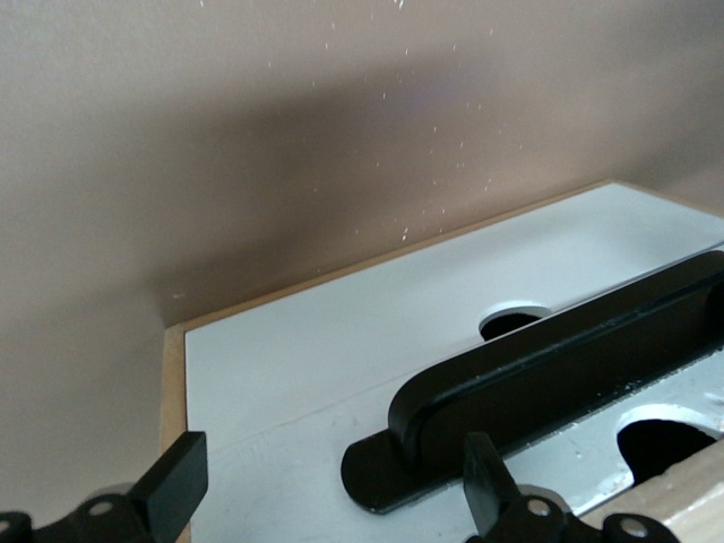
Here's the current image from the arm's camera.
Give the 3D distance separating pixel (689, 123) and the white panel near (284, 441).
0.403 m
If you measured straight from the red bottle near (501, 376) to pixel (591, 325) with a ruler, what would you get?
The camera can't see the red bottle from here.
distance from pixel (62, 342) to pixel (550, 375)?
0.259 m
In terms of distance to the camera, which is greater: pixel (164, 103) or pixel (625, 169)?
pixel (625, 169)
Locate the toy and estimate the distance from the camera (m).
I can't spot any toy.
